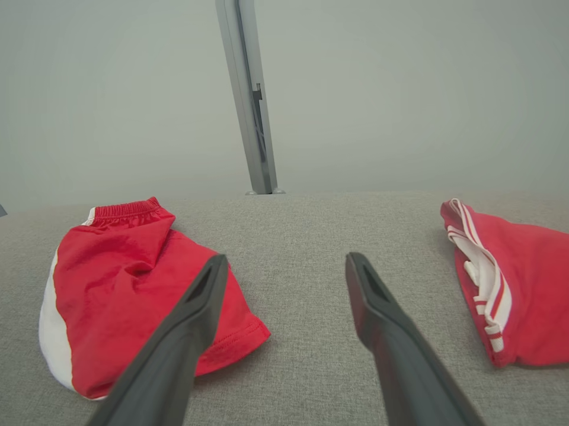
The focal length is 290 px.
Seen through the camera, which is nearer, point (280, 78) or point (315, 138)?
point (280, 78)

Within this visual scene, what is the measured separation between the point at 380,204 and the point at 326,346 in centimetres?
26.3

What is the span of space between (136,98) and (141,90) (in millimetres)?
28

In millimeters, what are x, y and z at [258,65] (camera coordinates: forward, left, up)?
(671, 59, 323)

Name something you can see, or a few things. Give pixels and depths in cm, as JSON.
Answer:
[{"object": "folded garment", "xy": [556, 284], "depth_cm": 22.4}]

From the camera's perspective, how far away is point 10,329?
0.898 ft

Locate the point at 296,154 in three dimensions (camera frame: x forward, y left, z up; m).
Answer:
(0.757, -0.030, 0.148)

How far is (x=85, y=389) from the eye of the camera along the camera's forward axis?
0.589ft

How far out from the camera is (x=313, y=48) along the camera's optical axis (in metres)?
0.631

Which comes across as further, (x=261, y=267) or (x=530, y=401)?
(x=261, y=267)

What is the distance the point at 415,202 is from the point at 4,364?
0.501 metres

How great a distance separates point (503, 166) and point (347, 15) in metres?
0.473

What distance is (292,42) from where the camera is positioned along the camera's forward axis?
2.077ft

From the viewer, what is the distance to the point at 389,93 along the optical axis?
64.5cm

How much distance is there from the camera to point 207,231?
0.395 metres

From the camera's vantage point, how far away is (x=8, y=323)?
282 millimetres

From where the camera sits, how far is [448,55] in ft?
1.929

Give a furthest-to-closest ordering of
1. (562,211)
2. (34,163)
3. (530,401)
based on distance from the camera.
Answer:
1. (34,163)
2. (562,211)
3. (530,401)
